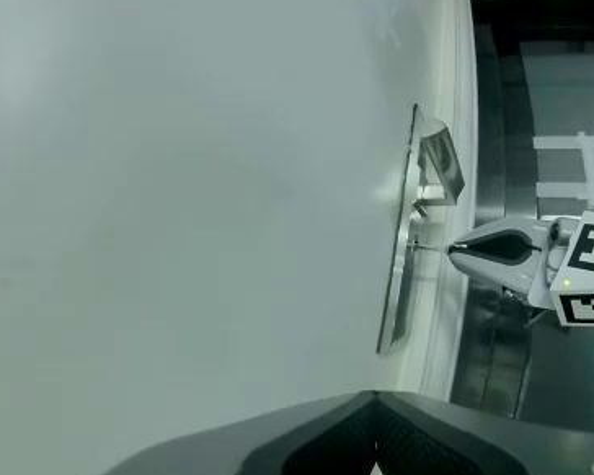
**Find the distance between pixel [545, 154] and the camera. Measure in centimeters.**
About 49.8 cm.

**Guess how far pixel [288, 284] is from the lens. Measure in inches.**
The camera is 6.4 in from pixel [288, 284].

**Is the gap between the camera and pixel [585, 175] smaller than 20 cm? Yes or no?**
no

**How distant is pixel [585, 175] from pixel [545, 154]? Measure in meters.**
Around 0.142 m.

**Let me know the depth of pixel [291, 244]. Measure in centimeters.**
Roughly 16.5 cm from the viewpoint.

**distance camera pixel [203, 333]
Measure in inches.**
4.9 in, roughly.

